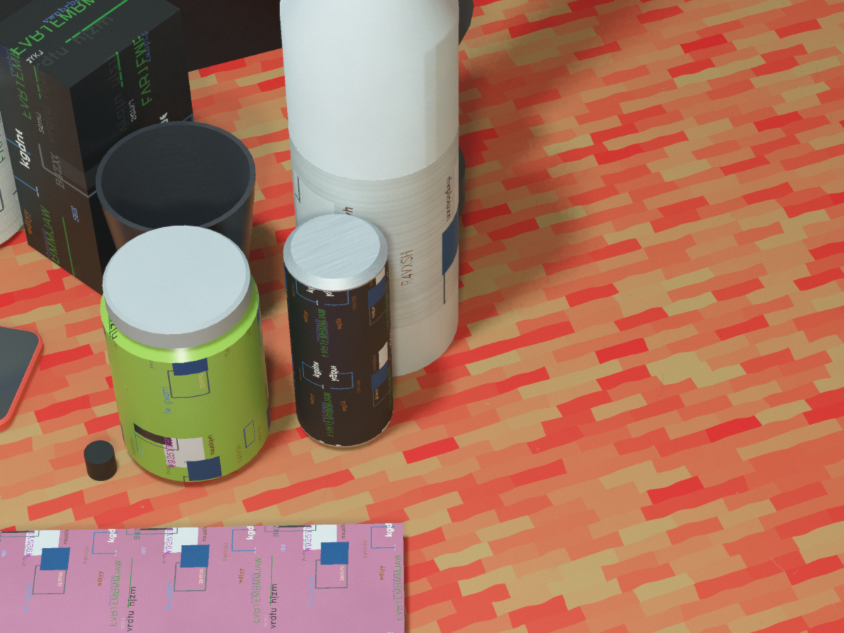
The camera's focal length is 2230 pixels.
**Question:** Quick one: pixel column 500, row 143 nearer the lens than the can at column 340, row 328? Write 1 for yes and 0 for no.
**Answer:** 0

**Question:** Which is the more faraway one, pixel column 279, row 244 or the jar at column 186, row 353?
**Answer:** The farther one is pixel column 279, row 244.

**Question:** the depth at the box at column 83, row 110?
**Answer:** Somewhere near 117.9 cm.

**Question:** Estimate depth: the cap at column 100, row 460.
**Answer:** I'd say 118.7 cm.

